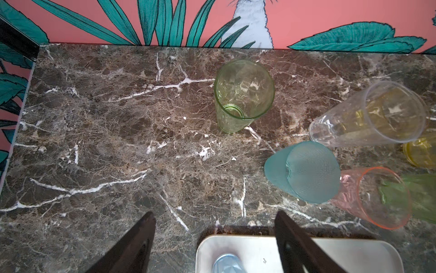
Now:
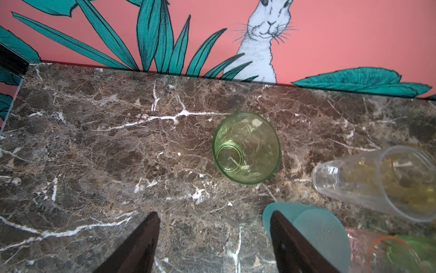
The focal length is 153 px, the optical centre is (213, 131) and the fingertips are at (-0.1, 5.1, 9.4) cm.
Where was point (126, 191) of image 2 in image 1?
[139, 153]
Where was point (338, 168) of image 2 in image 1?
[331, 115]
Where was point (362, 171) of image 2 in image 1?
[351, 109]
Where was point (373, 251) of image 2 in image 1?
[366, 188]
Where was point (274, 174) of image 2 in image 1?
[273, 131]
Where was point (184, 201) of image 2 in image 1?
[192, 159]
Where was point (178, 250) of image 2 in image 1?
[190, 199]
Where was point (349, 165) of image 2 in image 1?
[340, 109]
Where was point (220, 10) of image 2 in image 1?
out of view
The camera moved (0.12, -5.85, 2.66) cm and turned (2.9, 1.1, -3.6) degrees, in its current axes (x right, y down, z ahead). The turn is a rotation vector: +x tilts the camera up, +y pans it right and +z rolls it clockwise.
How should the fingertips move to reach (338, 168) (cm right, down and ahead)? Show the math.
Same point in image 1: (331, 115)
Lens distortion: small, but non-square pixels can throw off triangulation
Estimated depth ≈ 25.5 cm
Right of the camera ≈ 20.9 cm
Down from the camera ≈ 5.6 cm
From the fingertips = (right, down, depth) - fingertips = (20.9, 5.6, 25.5) - (-0.1, 5.1, 9.4) = (21.0, 0.5, 16.1) cm
Would the fingertips close on that exact spot? no
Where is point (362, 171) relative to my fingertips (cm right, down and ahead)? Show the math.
Same point in image 1: (351, 109)
Lens distortion: small, but non-square pixels can throw off triangulation
Estimated depth ≈ 20.8 cm
Right of the camera ≈ 20.3 cm
Down from the camera ≈ 5.1 cm
From the fingertips = (right, down, depth) - fingertips = (20.3, 5.1, 20.8) - (-0.1, 5.1, 9.4) = (20.4, 0.0, 11.4) cm
Would the fingertips close on that exact spot? no
